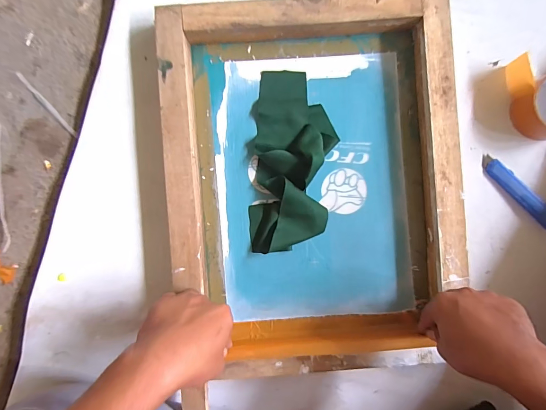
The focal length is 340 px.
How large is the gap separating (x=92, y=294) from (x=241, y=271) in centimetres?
20.1

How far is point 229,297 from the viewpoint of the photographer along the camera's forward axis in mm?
463

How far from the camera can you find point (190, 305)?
36.1 centimetres

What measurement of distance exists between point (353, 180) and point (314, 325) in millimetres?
213

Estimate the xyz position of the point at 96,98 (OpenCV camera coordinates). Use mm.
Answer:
(-243, -147, 474)

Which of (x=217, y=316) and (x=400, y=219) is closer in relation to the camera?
(x=217, y=316)

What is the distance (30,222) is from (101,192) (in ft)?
0.363

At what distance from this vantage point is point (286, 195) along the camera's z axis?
1.432 feet

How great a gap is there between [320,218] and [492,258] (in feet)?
0.817

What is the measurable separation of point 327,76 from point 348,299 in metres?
0.309

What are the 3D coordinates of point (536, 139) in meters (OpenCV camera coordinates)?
(0.359, -0.089, 0.441)

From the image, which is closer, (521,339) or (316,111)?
(521,339)

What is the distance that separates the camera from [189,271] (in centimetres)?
43.2

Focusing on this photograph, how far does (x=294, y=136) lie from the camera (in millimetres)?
445

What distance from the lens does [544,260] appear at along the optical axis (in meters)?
0.452

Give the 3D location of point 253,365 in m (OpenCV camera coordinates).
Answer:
(-0.024, 0.203, 0.425)

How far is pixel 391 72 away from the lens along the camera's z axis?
1.497ft

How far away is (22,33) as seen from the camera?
487mm

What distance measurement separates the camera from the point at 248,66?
46.5cm

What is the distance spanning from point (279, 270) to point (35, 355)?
34.3cm
